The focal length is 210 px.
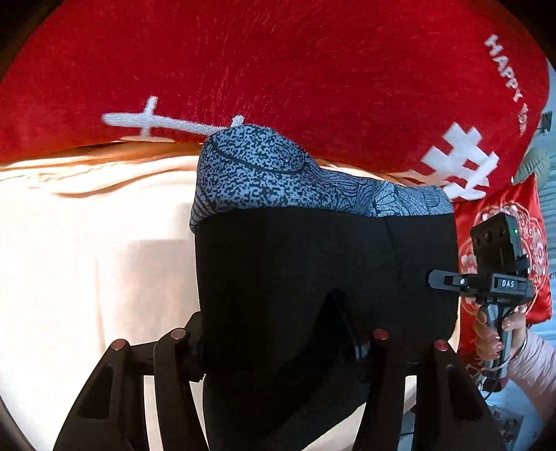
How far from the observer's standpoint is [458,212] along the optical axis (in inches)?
15.59

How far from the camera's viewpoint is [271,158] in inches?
3.85

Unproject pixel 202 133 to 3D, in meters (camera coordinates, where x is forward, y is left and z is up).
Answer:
(0.159, 0.066, 0.087)

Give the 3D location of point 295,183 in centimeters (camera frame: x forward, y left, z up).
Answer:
(10.3, -0.8, 2.6)

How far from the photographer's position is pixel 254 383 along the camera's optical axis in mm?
84

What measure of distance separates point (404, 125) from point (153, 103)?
0.249m

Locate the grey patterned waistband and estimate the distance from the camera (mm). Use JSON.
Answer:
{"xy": [278, 180], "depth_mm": 98}

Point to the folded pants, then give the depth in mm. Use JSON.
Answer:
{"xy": [327, 278], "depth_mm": 111}

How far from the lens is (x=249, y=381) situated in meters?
0.084

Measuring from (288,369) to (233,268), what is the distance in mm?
57

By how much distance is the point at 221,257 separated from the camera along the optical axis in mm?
94

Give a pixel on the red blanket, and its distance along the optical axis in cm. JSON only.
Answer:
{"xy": [278, 69], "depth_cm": 12.6}

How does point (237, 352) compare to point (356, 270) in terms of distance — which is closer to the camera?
point (237, 352)

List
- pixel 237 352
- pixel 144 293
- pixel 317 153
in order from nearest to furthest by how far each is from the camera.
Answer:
1. pixel 237 352
2. pixel 144 293
3. pixel 317 153

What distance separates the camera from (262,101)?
149 mm

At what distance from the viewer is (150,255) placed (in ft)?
0.593

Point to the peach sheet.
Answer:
[87,260]

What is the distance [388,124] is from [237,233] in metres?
0.205

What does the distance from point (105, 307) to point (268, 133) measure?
0.699ft

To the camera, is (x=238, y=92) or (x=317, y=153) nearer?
(x=238, y=92)

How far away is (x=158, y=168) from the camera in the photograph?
0.592 feet
